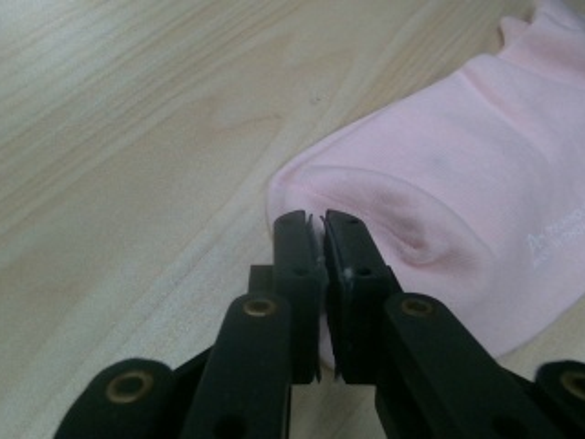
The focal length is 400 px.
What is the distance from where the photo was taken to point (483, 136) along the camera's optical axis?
12.3cm

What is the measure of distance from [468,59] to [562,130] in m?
0.046

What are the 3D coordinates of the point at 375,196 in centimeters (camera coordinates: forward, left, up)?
(10.5, -2.2, 0.6)

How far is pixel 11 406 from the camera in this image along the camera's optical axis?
93 millimetres

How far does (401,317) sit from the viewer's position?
0.221ft

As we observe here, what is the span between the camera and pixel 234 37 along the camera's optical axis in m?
0.146

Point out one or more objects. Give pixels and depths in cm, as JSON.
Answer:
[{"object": "sock", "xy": [478, 209], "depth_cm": 10.5}]

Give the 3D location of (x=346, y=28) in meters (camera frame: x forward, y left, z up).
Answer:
(0.154, -0.021, 0.074)

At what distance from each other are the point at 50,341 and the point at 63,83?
0.084 metres

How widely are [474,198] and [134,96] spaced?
0.110 meters

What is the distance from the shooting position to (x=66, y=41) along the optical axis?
0.448ft

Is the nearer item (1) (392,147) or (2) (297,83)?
(1) (392,147)

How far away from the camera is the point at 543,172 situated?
120mm

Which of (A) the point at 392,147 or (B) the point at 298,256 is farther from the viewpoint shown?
(A) the point at 392,147

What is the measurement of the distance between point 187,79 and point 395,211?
0.085 meters

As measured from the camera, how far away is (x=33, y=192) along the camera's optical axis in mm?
114

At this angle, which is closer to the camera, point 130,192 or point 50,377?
point 50,377

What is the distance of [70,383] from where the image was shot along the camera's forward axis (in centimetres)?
9.7
